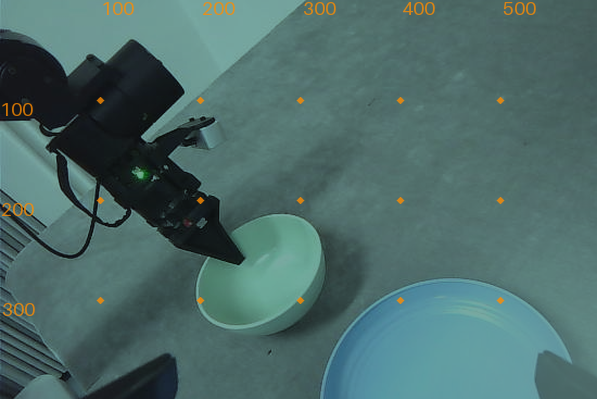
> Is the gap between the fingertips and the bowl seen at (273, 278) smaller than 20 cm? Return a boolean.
False
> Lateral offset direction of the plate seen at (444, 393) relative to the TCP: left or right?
Right.
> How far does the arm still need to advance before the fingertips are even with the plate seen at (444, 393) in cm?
22.1 cm.
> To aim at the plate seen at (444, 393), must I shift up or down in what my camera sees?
Down.
